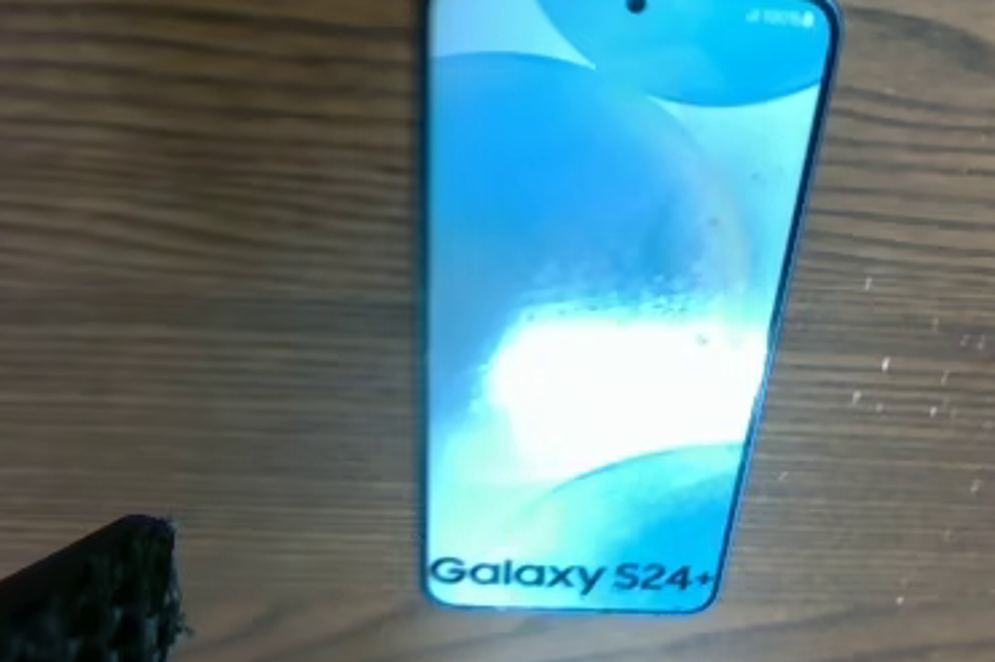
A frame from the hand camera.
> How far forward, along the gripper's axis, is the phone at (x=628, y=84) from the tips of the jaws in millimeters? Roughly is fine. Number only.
85
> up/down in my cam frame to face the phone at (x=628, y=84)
up
